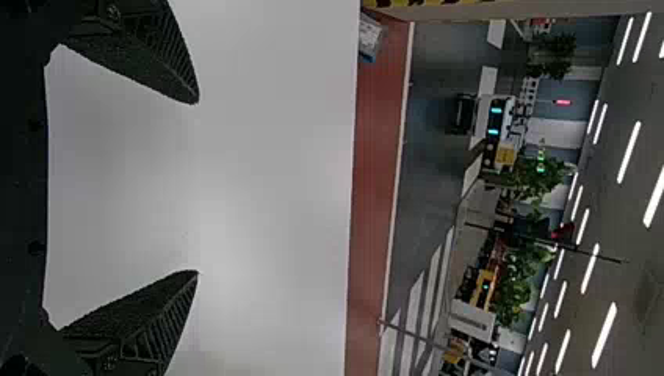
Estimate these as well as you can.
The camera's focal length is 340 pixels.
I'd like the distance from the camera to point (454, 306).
270.9 inches
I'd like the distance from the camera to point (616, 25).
410.9 inches
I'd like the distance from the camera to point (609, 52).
423.5 inches
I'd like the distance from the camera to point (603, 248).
248.3 inches
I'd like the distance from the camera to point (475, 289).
298.6 inches
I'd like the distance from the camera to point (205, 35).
9.7 inches
